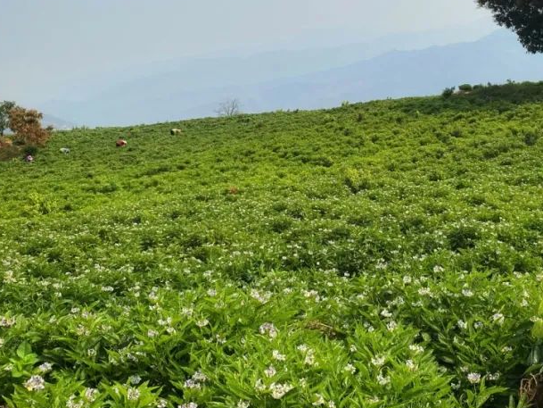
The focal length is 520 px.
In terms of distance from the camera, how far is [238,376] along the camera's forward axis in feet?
13.7

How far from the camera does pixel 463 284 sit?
5916mm

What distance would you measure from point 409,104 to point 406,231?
2504 cm

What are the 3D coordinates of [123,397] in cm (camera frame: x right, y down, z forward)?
(-110, 147, 435)

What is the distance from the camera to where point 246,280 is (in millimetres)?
8953

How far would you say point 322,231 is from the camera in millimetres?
11334

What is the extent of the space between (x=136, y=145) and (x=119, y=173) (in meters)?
8.59

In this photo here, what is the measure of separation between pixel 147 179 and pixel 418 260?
1859cm

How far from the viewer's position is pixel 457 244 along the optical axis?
978 cm

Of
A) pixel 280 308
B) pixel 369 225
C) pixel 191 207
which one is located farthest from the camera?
pixel 191 207

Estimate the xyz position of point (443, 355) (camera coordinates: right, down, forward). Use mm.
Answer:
(1668, 1464, 4932)

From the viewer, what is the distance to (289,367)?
4.27m

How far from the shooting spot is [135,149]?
33764 mm

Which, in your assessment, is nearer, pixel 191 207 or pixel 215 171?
pixel 191 207

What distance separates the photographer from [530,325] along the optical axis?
4.81 m

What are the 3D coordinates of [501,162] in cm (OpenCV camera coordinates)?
(875, -157, 1858)

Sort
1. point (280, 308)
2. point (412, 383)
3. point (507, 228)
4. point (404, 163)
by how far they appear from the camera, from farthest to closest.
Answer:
point (404, 163)
point (507, 228)
point (280, 308)
point (412, 383)

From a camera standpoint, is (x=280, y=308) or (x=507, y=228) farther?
(x=507, y=228)

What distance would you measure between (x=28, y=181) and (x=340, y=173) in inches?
635

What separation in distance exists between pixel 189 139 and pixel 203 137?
3.10ft

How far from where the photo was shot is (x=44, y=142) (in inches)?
1433

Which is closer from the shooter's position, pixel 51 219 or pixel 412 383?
pixel 412 383

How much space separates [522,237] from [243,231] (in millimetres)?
6234
